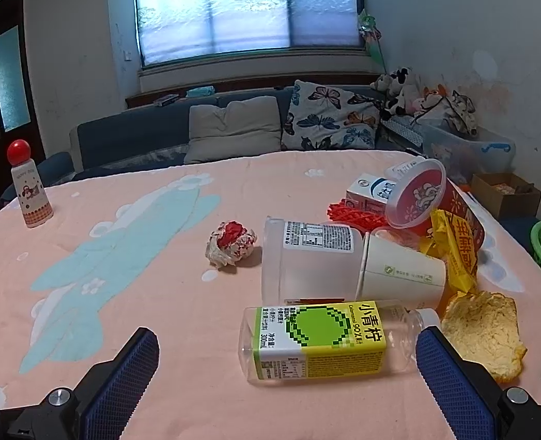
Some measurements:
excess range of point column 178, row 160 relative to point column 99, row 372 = 1.88m
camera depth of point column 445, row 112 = 1.44m
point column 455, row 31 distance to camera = 1.32m
